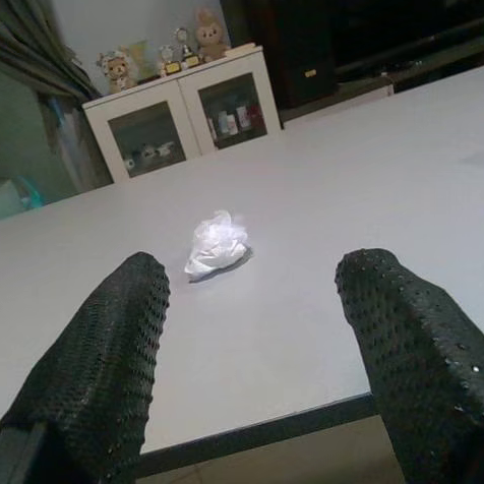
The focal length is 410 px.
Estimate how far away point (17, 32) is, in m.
1.26
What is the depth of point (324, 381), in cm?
23.3
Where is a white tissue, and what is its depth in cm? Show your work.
Pixel: (220, 245)
Edge pixels: (185, 267), (241, 225)
Apparent size = sqrt((241 - 185)^2 + (267 - 225)^2) = 70 px
Actual size ≈ 6.4 cm
Distance from the camera = focal length * actual size / apparent size = 410 * 6.4 / 70 = 37.5 cm
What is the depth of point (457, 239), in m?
0.32
